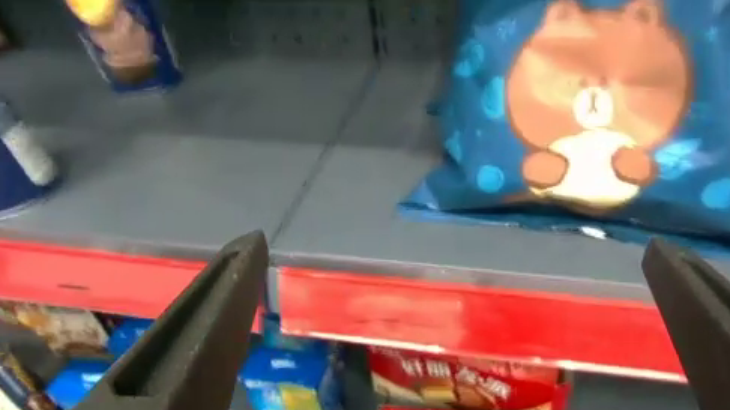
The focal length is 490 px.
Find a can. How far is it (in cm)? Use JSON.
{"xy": [123, 38], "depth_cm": 41.9}
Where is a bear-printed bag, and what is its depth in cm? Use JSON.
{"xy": [592, 107], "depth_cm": 23.8}
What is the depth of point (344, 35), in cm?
47.3
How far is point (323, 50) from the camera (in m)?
0.481
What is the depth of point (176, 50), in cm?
46.9
